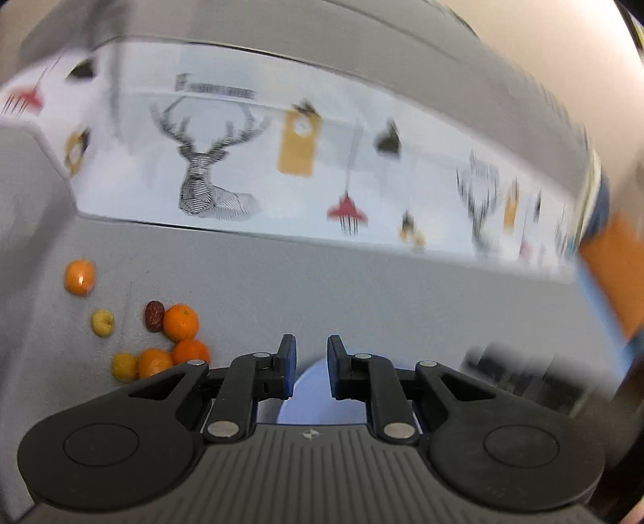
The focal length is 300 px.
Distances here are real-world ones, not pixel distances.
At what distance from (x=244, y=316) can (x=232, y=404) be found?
0.26m

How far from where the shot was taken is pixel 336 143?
1.592 feet

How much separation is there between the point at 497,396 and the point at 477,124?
67.9 centimetres

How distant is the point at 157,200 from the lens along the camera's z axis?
0.38 m

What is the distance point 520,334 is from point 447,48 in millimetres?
585

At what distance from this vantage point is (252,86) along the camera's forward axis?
41.0 centimetres

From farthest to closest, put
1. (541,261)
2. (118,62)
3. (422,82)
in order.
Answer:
(541,261) → (422,82) → (118,62)

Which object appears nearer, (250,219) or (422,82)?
(250,219)

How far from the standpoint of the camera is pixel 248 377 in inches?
3.49

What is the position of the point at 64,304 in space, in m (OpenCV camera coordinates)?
(-0.270, 0.038, 0.238)

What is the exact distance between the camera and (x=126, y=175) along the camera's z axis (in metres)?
0.38

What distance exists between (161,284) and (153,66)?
0.34 metres

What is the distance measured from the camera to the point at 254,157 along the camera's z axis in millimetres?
450

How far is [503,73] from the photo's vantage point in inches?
19.24

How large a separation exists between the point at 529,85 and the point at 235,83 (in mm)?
733

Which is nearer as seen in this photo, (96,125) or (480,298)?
(96,125)

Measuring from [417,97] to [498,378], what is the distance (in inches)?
20.28

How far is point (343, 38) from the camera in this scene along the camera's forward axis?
398mm

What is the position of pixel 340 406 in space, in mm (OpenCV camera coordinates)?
(27, 141, 285)

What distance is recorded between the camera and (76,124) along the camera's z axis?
26.1cm

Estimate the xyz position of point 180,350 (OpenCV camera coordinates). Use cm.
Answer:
(-12.2, 7.4, 24.8)

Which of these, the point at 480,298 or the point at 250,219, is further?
the point at 480,298

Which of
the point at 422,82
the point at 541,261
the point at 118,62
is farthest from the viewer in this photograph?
the point at 541,261
